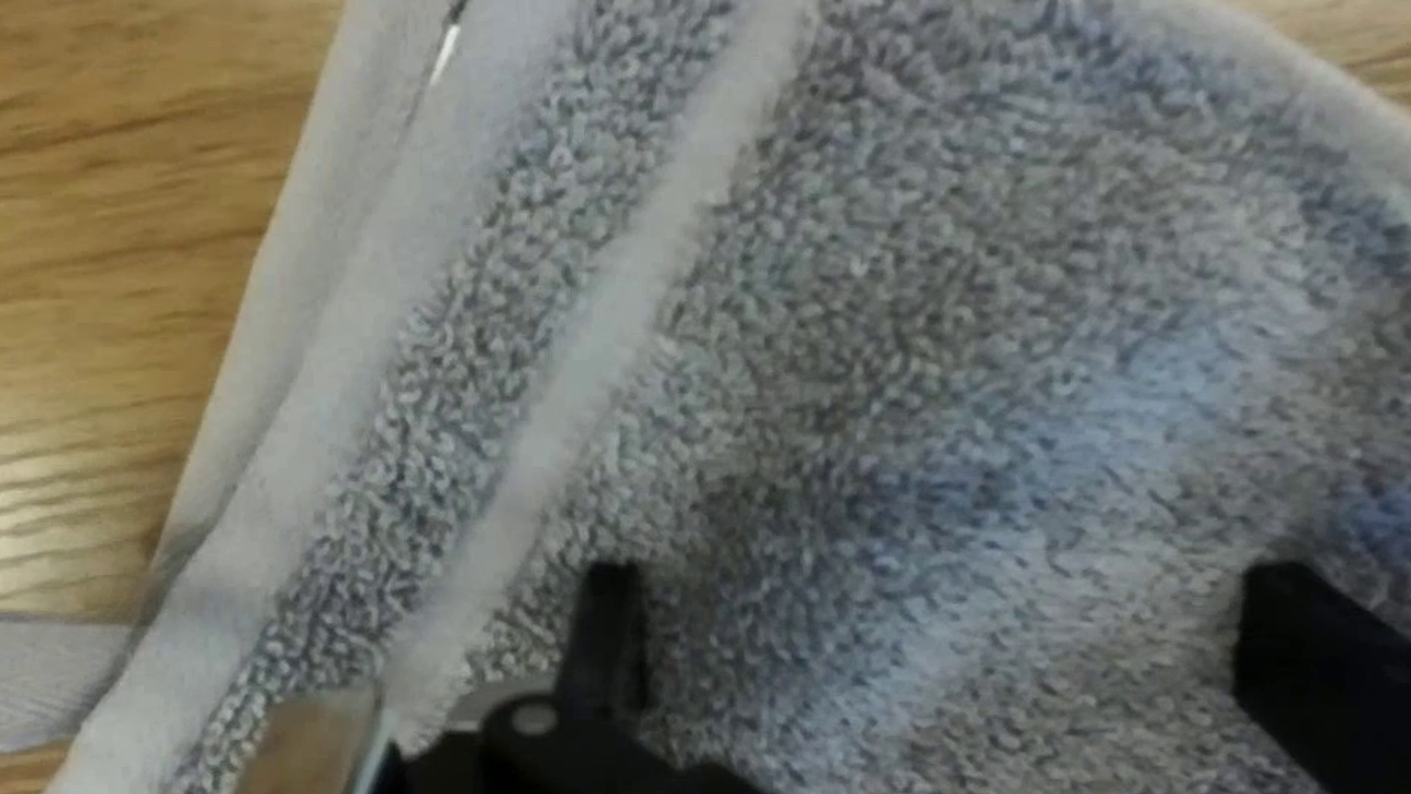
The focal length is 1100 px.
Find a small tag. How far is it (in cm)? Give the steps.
Pixel: (17, 680)
Edges: (15, 613), (15, 751)
Apparent span = 751 - 613 = 138 px
Actual span ≈ 2.2 cm
Distance from the camera = focal length * actual span / apparent span = 1100 * 2.2 / 138 = 17.5 cm
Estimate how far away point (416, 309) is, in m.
0.15
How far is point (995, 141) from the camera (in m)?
0.14
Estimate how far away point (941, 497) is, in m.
0.16
